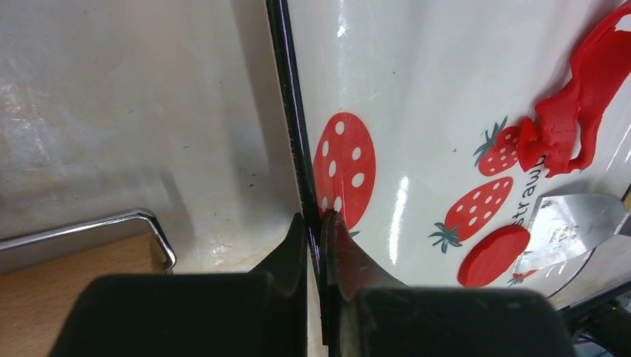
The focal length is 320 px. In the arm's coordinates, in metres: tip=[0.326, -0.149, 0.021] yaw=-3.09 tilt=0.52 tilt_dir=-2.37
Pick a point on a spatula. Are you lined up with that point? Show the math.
Spatula: at (577, 219)
Where the gripper would land: (315, 212)
Gap right in the picture: about 0.235 m
Gap up in the picture: about -0.073 m
Picture right, in the arm's axes = (cos(yaw), sin(yaw)) = (cos(-3.09), sin(-3.09)) = (-0.999, -0.052)
Picture up, in the arm's axes = (-sin(yaw), cos(yaw)) = (0.052, -0.999)
Move = gap right * picture right + gap up * picture up = 0.235 * (-0.999, -0.052) + (-0.073) * (0.052, -0.999) = (-0.239, 0.061) m
Goal = tip + move = (0.326, -0.149) + (-0.239, 0.061) = (0.087, -0.088) m
Distance to move = sqrt((-0.239)^2 + 0.061^2) = 0.247 m
Lined up (within 0.02 m)? 0.247 >= 0.02, so no
